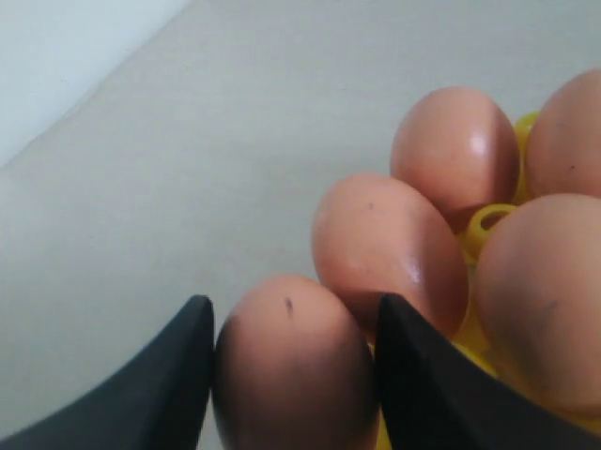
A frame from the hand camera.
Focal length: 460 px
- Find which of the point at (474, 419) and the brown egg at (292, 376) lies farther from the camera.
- The brown egg at (292, 376)
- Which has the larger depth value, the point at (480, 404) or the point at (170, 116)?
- The point at (170, 116)
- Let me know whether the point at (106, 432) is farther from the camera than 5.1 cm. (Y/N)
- Y
